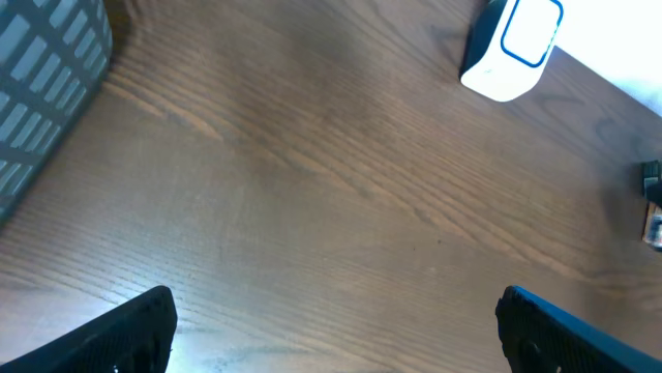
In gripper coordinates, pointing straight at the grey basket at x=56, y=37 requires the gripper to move up.
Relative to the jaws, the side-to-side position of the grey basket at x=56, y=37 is 167 millimeters to the left.
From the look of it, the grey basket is 201 millimeters from the camera.
